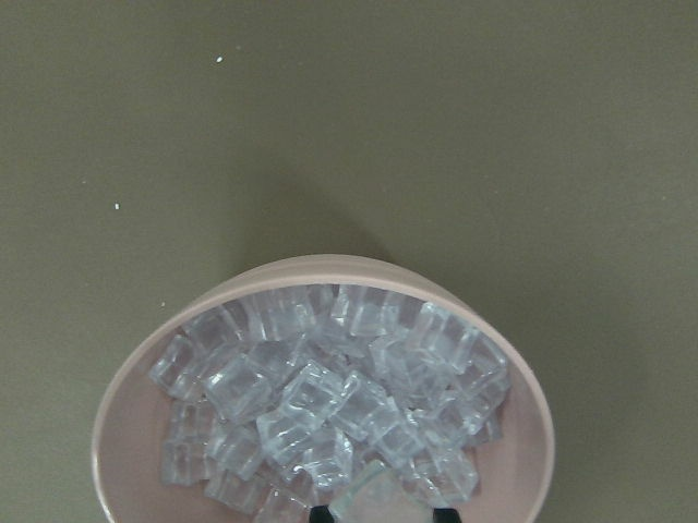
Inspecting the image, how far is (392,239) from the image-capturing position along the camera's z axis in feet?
0.928

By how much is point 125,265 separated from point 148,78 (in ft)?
0.336

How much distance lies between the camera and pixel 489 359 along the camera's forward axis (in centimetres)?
23.8

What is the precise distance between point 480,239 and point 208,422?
176 millimetres

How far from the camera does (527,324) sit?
1.001ft

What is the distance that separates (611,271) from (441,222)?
0.105m

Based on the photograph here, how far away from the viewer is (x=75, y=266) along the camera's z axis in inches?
11.22

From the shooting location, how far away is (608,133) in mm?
262

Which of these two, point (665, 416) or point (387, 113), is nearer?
point (387, 113)

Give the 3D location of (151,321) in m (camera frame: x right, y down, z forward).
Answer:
(-0.117, 0.034, 0.300)

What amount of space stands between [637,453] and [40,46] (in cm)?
43.0

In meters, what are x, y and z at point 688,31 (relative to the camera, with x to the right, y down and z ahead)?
(0.164, -0.113, 0.244)

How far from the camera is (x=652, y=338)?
0.311 meters

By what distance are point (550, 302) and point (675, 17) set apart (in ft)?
0.516

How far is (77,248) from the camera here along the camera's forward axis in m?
0.281

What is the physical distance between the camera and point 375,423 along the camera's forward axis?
0.257m

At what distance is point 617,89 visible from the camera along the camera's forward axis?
0.254 m

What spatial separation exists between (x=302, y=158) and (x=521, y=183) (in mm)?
118

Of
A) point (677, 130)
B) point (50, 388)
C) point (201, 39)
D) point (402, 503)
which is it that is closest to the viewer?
point (402, 503)

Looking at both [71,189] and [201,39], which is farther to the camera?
[71,189]

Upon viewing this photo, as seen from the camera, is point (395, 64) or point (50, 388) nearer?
point (395, 64)

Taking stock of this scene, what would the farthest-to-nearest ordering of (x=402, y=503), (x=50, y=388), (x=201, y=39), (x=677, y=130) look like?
(x=50, y=388), (x=677, y=130), (x=201, y=39), (x=402, y=503)

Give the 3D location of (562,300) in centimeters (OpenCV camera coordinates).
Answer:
(12.5, 2.1, 29.9)
